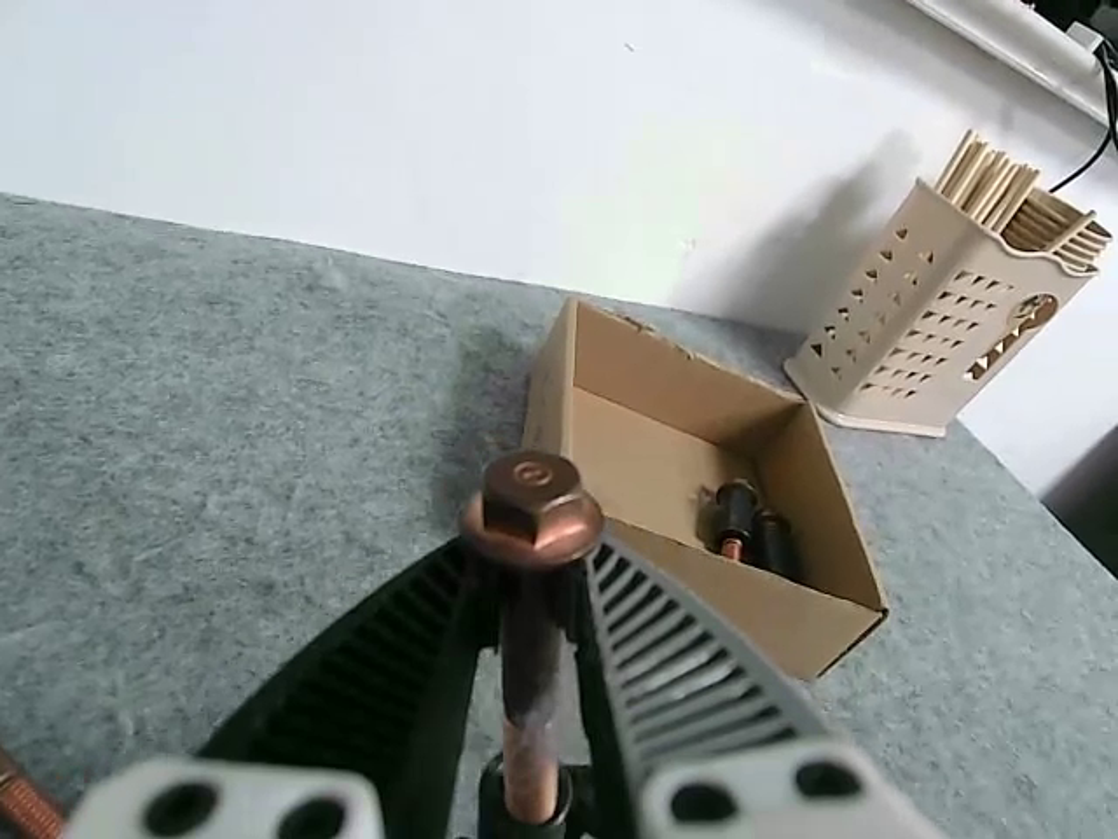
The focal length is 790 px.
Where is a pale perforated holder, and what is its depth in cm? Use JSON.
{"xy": [940, 305], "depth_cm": 49.9}
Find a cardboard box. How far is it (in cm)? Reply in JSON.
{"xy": [657, 423], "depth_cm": 44.9}
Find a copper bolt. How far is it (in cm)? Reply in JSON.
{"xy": [32, 813], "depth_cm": 18.5}
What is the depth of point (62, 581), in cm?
23.7
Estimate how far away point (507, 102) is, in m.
0.421
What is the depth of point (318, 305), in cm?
38.9
